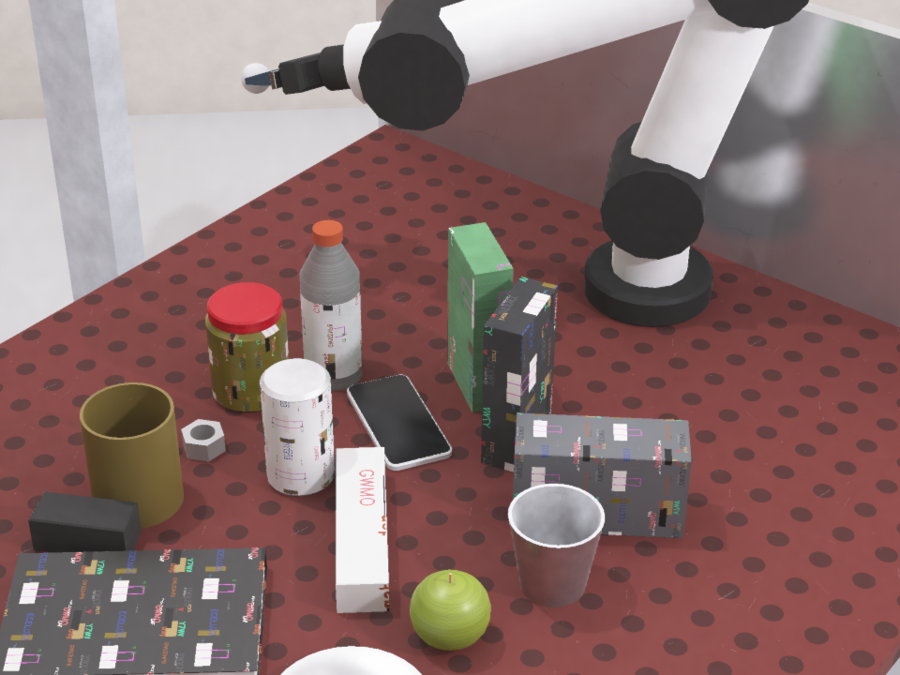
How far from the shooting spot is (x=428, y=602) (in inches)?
56.44

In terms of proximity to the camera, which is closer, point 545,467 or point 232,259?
point 545,467

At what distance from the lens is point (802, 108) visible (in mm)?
1817

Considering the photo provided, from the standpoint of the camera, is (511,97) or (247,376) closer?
(247,376)

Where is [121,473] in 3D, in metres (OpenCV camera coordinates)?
(-0.301, 0.125, 1.552)

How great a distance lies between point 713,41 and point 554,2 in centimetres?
16.4

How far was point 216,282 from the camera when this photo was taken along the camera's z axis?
1.934m

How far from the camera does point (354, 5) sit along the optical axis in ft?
12.432

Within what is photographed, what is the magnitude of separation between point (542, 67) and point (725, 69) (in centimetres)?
36.5

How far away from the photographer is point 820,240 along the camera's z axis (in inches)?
74.07

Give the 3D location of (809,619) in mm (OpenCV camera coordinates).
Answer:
(318, 249, 1498)

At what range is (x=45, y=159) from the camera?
12.238ft

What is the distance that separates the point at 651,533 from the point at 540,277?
44.9 centimetres

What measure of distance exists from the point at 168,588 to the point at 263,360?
0.961ft

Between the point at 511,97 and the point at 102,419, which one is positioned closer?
the point at 102,419

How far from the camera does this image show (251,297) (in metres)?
1.706

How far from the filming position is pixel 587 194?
6.799ft

